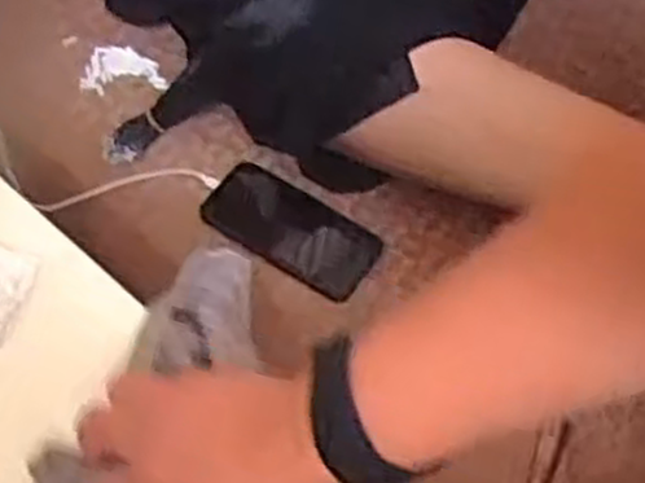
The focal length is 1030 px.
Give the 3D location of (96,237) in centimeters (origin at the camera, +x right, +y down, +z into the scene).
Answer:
(-21.5, -0.4, 97.6)

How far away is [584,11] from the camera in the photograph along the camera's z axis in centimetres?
112.7

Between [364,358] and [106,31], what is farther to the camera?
[106,31]

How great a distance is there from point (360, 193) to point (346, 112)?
0.266 feet

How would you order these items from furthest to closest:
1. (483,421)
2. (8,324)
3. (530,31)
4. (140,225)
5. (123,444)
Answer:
(530,31), (140,225), (8,324), (123,444), (483,421)

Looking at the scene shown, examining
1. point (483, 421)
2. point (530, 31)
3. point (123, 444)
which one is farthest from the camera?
point (530, 31)

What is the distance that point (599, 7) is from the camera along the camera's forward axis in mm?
1128

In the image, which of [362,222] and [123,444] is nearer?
[123,444]

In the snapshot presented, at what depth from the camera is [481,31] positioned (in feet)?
3.33

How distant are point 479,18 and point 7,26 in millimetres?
473

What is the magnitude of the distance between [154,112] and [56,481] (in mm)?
542

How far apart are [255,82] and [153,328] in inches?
18.30

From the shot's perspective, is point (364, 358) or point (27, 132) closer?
point (364, 358)

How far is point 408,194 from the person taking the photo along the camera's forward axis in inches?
39.97

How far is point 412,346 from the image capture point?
1.326 feet

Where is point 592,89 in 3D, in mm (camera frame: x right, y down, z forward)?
(300, -169, 1160)

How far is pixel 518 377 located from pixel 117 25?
80.2 centimetres

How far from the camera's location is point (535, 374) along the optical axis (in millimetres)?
386

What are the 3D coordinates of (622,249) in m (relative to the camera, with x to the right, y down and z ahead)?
(0.100, 0.003, 0.348)

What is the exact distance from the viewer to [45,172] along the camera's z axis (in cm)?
100.1

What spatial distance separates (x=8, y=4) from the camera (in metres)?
1.05

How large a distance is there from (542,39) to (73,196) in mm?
531

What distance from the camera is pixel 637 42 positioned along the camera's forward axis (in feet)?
3.77
